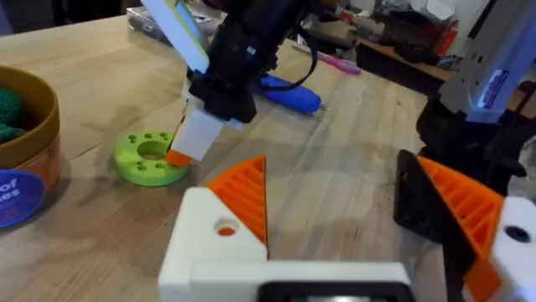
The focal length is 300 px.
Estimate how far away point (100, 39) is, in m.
0.612
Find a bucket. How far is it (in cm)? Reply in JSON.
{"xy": [30, 152], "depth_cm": 24.2}
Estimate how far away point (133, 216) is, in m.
0.320
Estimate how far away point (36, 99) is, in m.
0.299
